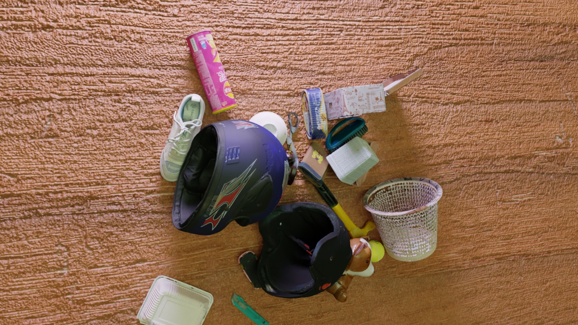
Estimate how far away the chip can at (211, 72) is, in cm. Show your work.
Edge pixels: (197, 32), (225, 110)
True span across the view ≈ 22.2 cm
Apparent span = √((225 - 197)² + (110 - 32)²) = 83 px
Focal length ≈ 410 px
Depth = focal length × true span / apparent span = 410 × 22.2 / 83 = 109.7 cm
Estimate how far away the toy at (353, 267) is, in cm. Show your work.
Edge pixels: (366, 237), (336, 300)
True span across the view ≈ 20.2 cm
Apparent span = √((366 - 336)² + (300 - 237)²) = 70 px
Depth = focal length × true span / apparent span = 410 × 20.2 / 70 = 118.3 cm
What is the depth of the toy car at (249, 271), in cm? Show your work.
Edge pixels: (241, 253), (260, 286)
True span across the view ≈ 10.8 cm
Apparent span = √((260 - 241)² + (286 - 253)²) = 38 px
Depth = focal length × true span / apparent span = 410 × 10.8 / 38 = 116.5 cm
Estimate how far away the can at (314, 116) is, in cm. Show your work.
Edge pixels: (311, 88), (318, 139)
True span across the view ≈ 14.7 cm
Apparent span = √((318 - 311)² + (139 - 88)²) = 51 px
Depth = focal length × true span / apparent span = 410 × 14.7 / 51 = 118.2 cm
